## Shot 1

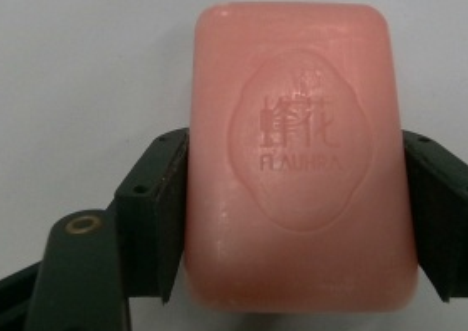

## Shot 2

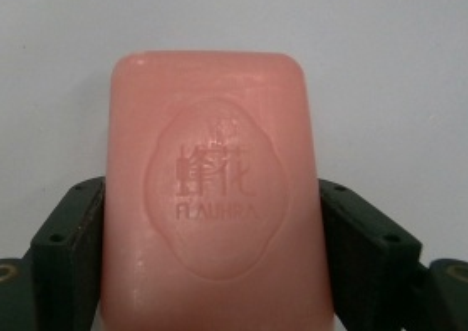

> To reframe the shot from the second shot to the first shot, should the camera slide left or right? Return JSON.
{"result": "left"}
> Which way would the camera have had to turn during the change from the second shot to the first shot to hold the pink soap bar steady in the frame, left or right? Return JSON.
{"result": "right"}
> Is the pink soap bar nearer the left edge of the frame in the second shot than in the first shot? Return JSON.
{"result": "yes"}
